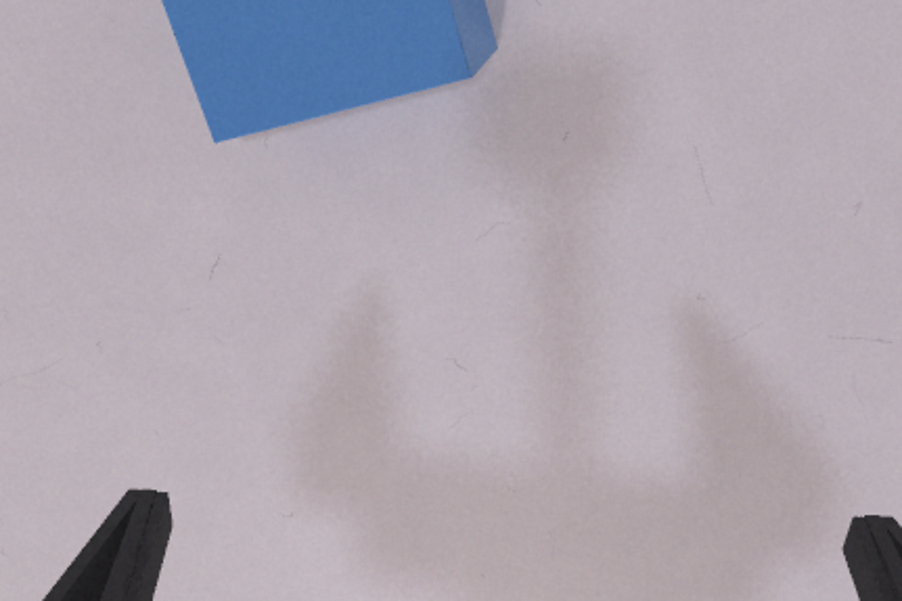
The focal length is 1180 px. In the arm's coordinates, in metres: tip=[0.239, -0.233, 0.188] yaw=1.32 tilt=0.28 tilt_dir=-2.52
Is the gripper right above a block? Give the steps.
Block: at (333, 24)
Spot straight below the gripper: (643, 89)
Error right in the picture ≈ -0.080 m
Error up in the picture ≈ 0.020 m
Picture right, in the arm's axes = (cos(yaw), sin(yaw)) = (cos(1.32), sin(1.32)) = (0.248, 0.969)
Picture up, in the arm's axes = (-sin(yaw), cos(yaw)) = (-0.969, 0.248)
Move = error right × picture right + error up × picture up = -0.080 × (0.248, 0.969) + 0.020 × (-0.969, 0.248) = (-0.039, -0.073) m
Target = tip + move = (0.239, -0.233) + (-0.039, -0.073) = (0.200, -0.306) m
Length of the move = √((-0.039)² + (-0.073)²) = 0.083 m
Lined up (within 0.02 m)? 0.083 ≥ 0.02, so no
